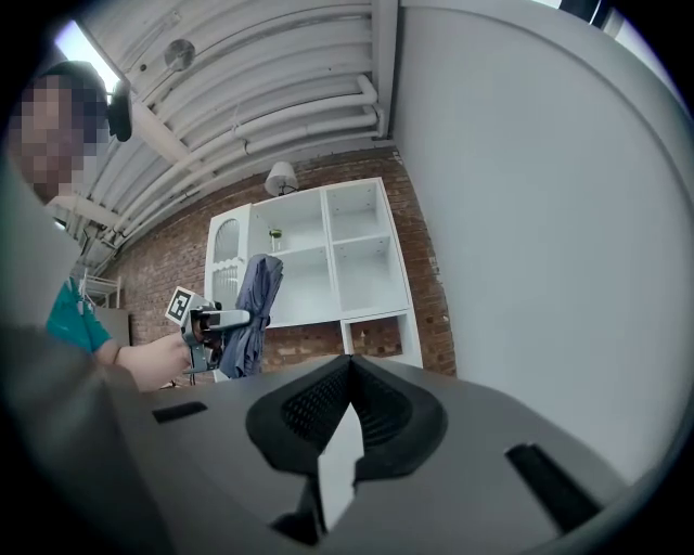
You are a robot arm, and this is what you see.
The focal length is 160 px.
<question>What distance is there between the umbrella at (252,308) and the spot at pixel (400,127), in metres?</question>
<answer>About 1.499 m.</answer>
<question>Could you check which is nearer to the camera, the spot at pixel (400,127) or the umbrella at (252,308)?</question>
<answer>The umbrella at (252,308).</answer>
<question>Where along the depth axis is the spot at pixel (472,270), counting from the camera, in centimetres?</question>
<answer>About 64.0 cm.</answer>
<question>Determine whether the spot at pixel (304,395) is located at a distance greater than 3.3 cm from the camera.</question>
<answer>Yes.</answer>
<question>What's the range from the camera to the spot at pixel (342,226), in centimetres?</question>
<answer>About 96.7 cm.</answer>
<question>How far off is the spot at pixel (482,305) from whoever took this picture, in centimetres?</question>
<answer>About 59.8 cm.</answer>
